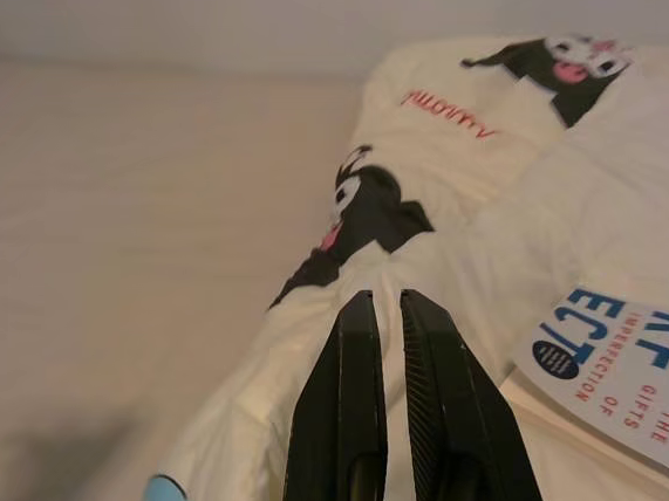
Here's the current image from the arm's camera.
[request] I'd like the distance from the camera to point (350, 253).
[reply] 0.424 metres
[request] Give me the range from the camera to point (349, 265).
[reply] 0.418 metres
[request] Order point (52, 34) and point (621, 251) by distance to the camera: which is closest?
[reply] point (621, 251)
